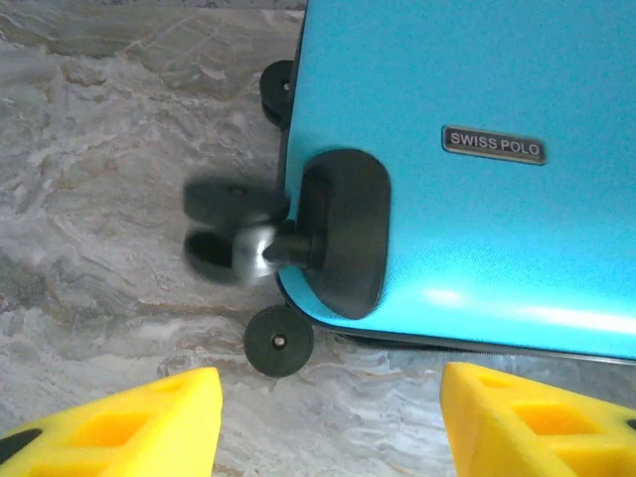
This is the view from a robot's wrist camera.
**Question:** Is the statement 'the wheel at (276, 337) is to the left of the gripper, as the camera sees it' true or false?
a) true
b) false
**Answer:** a

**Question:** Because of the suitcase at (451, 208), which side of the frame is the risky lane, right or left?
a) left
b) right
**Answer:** b

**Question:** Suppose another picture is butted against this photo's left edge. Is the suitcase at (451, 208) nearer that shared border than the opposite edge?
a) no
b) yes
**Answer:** a

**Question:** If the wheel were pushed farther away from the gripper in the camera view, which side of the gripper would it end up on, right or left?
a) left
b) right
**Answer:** a

